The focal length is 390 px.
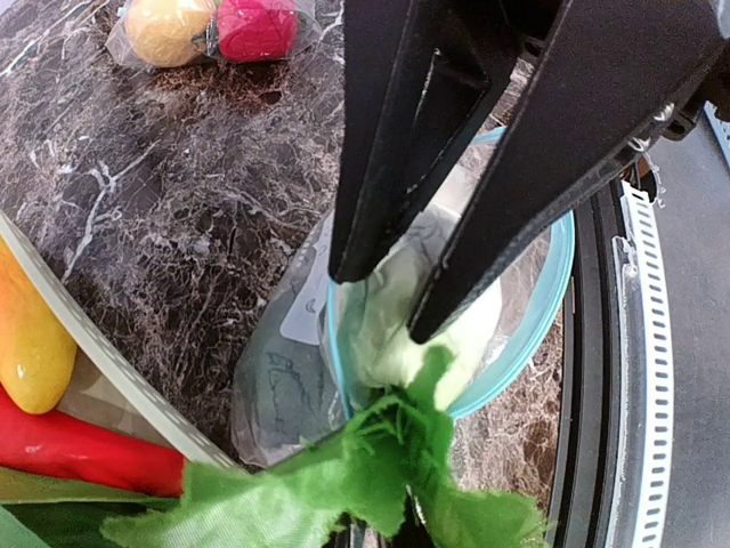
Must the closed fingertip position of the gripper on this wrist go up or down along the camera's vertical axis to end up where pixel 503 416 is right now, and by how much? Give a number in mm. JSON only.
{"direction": "down", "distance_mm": 31}

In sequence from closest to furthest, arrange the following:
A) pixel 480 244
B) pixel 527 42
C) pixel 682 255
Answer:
pixel 480 244 → pixel 527 42 → pixel 682 255

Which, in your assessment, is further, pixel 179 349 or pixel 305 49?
pixel 305 49

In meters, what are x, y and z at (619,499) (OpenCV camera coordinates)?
(0.188, 0.158, 0.201)

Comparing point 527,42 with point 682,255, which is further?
point 682,255

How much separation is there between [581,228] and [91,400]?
0.363m

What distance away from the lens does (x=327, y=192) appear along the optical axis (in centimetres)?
25.3

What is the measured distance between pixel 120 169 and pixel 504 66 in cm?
25.5

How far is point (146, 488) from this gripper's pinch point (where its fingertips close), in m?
0.125

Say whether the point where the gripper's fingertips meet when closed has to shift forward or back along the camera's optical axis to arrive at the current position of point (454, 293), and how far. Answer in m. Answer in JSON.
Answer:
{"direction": "back", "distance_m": 0.025}

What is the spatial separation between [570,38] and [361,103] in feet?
0.122

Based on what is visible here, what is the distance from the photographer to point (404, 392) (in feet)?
0.261

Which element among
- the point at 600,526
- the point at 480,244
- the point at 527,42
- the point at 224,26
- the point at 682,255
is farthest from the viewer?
the point at 682,255

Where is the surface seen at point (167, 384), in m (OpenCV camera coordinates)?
(-0.104, 0.060, 0.194)

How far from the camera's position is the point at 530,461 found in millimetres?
207

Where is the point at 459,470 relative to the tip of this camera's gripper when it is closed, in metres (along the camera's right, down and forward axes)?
(0.057, 0.058, 0.108)

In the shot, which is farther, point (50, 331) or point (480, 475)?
point (480, 475)

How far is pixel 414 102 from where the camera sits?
0.067 metres

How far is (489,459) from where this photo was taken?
0.205m

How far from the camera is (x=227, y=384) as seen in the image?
0.200 m

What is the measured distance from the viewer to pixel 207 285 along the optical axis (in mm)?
218

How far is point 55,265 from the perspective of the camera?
205 millimetres

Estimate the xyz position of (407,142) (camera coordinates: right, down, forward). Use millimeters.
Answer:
(10, -26, 72)

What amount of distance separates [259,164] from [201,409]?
0.160m

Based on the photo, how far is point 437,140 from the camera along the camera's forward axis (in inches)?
3.54

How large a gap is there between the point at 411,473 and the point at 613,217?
32.4 cm

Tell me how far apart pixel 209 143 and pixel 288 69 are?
3.93 inches
